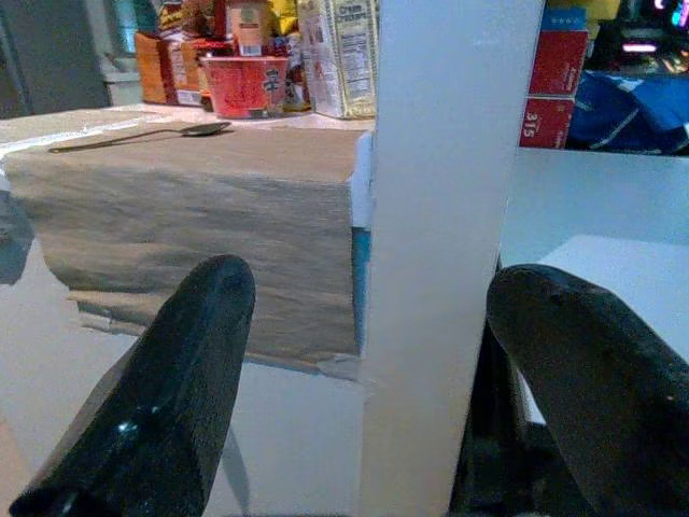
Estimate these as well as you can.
From the camera, how far is the surface at column 528, row 267 (m)? ~0.093 meters
Say how far the surface at column 250, row 227 is from the surface at column 308, row 493. I need it in m. ~0.335 meters
Give the depth of the surface at column 28, row 194 relative to the camera. I need it in m. ~0.400 meters
So how far away from us is the surface at column 450, row 473 in this picture (m)? ~0.411 meters
Tell me how far into the scene the surface at column 250, row 227 sits, measured from the camera. I need it in m. ~0.349 meters
The surface at column 308, row 493 or the surface at column 429, row 493, farther from camera? The surface at column 308, row 493
Please tell me the depth of the surface at column 154, row 145 as seen from the camera. I need it in m. ~0.441 meters
Please compute the straight-line distance between the surface at column 429, row 493 and the surface at column 450, row 473. I need it in m. ~0.041 meters
